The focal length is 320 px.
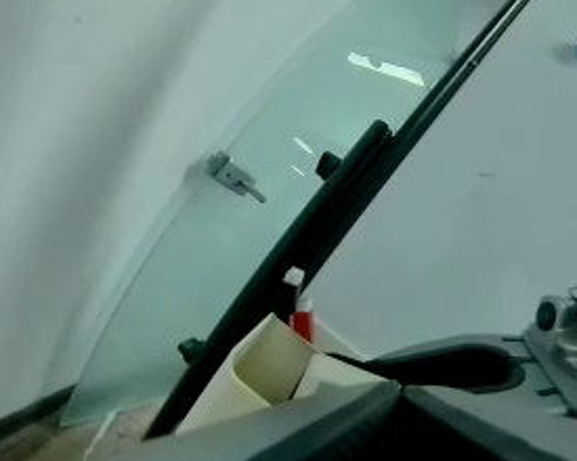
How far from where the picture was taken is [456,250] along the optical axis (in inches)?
9.00

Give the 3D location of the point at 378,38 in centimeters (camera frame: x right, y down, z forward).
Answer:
(28.8, -70.5, 101.7)

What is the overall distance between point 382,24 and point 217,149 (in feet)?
2.540

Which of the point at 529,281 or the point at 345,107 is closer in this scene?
the point at 529,281

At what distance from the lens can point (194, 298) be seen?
1012 millimetres

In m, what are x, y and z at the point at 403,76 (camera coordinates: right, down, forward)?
(0.410, -0.599, 1.081)

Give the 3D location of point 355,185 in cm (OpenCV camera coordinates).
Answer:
(5.3, -3.7, 25.1)

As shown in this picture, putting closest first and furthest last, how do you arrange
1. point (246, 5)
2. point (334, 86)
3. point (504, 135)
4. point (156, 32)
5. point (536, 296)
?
point (536, 296), point (504, 135), point (156, 32), point (246, 5), point (334, 86)

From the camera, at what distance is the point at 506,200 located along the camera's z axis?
0.728ft

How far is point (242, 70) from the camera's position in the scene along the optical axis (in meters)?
0.738

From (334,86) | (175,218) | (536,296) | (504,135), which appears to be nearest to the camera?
(536,296)

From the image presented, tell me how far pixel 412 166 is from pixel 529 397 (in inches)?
7.64

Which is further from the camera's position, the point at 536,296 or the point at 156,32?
the point at 156,32

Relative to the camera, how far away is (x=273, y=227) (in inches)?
40.83

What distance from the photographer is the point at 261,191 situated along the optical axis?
3.235 ft

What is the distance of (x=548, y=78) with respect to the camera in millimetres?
222

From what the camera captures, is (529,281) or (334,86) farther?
(334,86)

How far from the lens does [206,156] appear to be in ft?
2.859

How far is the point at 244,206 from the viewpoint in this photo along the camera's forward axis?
985 millimetres

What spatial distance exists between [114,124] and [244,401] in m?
0.561

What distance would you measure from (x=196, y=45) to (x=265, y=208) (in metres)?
0.529

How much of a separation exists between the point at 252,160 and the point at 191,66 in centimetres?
37.2

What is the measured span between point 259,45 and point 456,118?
620 mm
